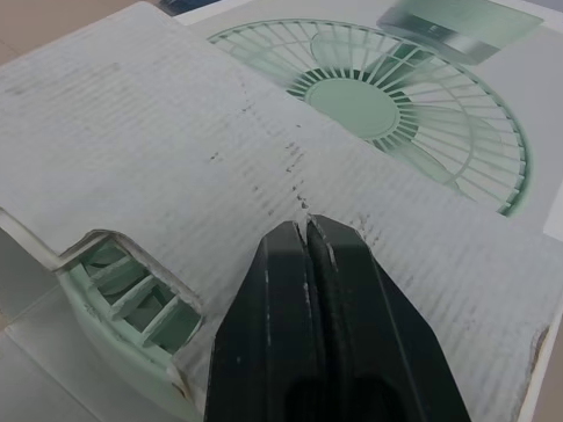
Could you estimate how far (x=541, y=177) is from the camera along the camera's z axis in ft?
0.422

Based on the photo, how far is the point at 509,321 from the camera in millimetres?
94

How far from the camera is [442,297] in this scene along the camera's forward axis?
0.316 ft

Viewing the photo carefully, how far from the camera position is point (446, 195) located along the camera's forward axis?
0.118 meters

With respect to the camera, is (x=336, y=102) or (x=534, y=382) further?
(x=336, y=102)

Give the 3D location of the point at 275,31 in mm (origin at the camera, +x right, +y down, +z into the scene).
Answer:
(-2, -66, 165)

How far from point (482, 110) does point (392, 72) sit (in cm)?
3.2

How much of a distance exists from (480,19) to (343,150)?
0.390 ft

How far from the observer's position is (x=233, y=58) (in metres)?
0.141

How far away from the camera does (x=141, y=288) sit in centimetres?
9.9

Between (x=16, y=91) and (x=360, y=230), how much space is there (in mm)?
97

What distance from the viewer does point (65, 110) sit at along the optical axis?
0.117 metres

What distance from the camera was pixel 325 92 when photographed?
0.144 meters

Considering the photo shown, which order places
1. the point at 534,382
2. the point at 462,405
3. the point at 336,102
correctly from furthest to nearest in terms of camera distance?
the point at 336,102
the point at 534,382
the point at 462,405

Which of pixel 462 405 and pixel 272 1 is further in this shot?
pixel 272 1

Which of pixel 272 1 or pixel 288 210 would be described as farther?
pixel 272 1

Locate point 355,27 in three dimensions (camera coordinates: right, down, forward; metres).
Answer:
(0.029, -0.072, 0.175)

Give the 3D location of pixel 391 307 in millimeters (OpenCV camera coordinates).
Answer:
(17, 15, 71)

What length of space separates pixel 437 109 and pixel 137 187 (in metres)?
0.096

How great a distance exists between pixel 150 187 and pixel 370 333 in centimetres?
6.4

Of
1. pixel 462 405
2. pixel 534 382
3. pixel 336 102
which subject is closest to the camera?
pixel 462 405

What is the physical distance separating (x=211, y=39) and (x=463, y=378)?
0.128m

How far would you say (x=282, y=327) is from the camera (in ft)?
0.211
